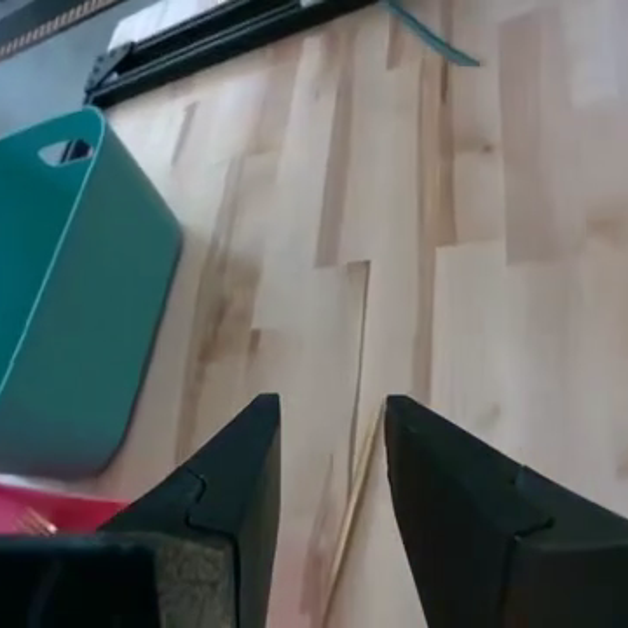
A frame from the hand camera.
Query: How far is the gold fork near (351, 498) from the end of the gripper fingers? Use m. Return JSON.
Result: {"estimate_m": 0.221}
